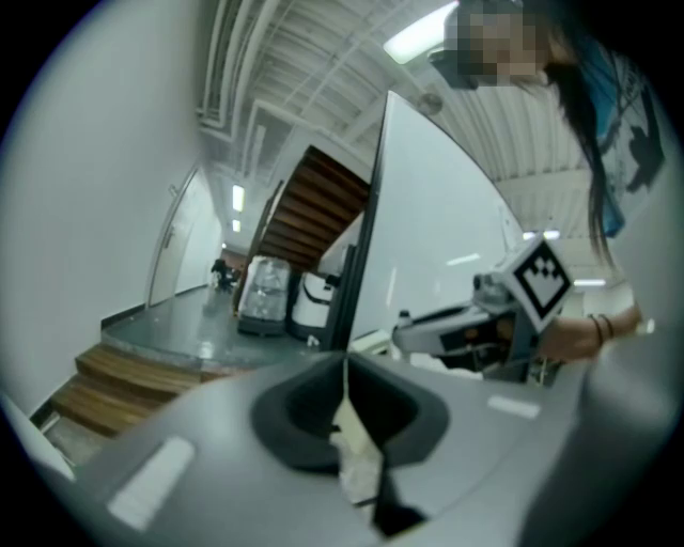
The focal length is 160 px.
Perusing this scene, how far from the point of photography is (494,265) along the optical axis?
0.46 m

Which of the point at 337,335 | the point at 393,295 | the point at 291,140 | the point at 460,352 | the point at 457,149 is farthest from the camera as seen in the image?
the point at 291,140

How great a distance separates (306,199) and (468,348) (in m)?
2.63

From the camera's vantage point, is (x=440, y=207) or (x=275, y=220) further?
(x=275, y=220)

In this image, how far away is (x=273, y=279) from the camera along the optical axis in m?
2.19

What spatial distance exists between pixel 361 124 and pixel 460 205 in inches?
64.37

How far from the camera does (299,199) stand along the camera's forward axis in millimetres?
2376

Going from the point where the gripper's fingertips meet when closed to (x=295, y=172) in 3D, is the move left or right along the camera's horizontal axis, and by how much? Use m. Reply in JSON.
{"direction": "left", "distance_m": 0.694}

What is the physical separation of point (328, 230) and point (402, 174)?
2741mm

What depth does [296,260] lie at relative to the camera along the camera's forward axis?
10.116ft

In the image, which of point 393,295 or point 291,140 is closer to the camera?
point 393,295

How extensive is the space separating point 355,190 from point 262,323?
2369 millimetres

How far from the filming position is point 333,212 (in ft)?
8.63

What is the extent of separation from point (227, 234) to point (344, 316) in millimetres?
5686

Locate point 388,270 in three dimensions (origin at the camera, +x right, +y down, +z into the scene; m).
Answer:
(0.079, -0.004, 0.284)

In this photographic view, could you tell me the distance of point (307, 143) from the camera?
161.6cm

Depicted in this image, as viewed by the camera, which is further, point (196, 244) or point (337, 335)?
point (196, 244)

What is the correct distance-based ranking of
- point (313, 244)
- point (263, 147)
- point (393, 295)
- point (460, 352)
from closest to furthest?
point (460, 352) < point (393, 295) < point (263, 147) < point (313, 244)

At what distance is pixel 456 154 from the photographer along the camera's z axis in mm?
442

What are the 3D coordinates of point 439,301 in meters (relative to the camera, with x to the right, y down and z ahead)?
(0.216, 0.065, 0.332)

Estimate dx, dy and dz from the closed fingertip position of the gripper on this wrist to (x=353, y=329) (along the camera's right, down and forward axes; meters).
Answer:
(0.006, 0.037, 0.138)

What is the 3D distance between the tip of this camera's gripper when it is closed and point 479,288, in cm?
16.5

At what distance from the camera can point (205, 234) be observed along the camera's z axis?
117.34 inches

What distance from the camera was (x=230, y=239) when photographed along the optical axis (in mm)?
4498

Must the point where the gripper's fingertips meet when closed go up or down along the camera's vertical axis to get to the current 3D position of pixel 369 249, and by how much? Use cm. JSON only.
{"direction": "up", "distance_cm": 9.4}

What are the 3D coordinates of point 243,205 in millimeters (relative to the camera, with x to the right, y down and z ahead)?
(-2428, -1619, 3329)

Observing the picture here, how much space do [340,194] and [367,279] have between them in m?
2.50
